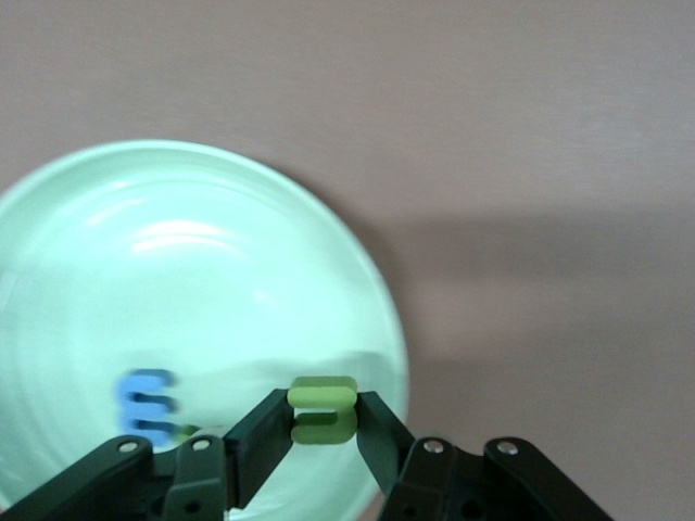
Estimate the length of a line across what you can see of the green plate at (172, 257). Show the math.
Actual size ≈ 13.3 cm
Opposite edges: (137, 142), (202, 424)
Size in the image = √((202 - 137)² + (424 - 142)²) = 289 px
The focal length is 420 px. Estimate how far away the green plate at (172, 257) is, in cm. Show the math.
Depth = focal length × actual size / size in the image = 420 × 13.3 / 289 = 19.3 cm
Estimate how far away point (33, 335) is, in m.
0.199
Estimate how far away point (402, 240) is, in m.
0.192
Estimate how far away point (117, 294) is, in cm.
19.7
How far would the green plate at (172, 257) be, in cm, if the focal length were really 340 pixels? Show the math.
Depth = focal length × actual size / size in the image = 340 × 13.3 / 289 = 15.6 cm
